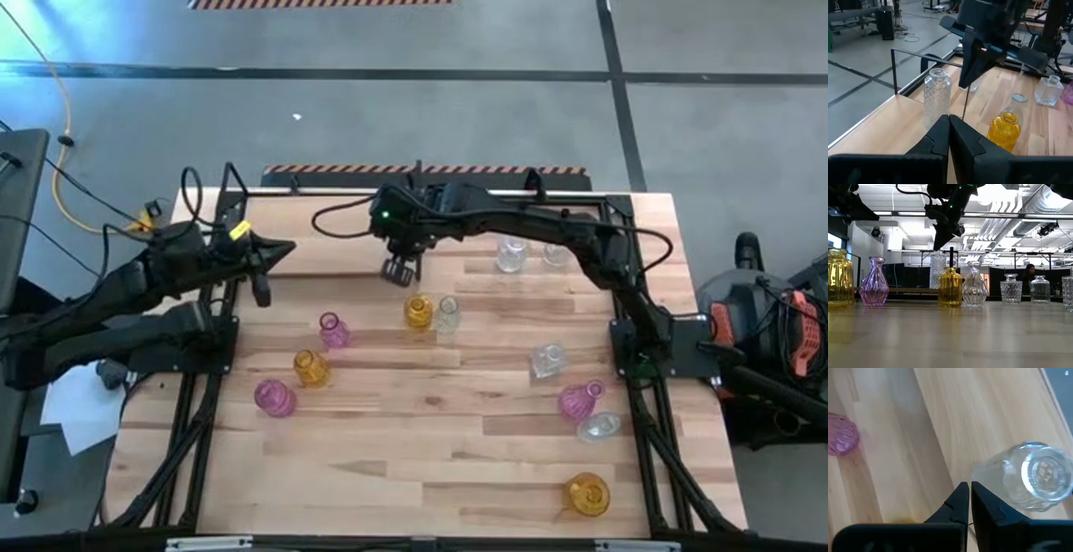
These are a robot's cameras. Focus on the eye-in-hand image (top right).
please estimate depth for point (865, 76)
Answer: ~2.15 m
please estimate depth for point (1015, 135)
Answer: ~0.34 m
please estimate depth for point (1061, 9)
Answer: ~0.51 m
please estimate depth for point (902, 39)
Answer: ~3.36 m
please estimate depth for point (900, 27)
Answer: ~3.97 m
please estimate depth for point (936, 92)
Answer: ~0.32 m
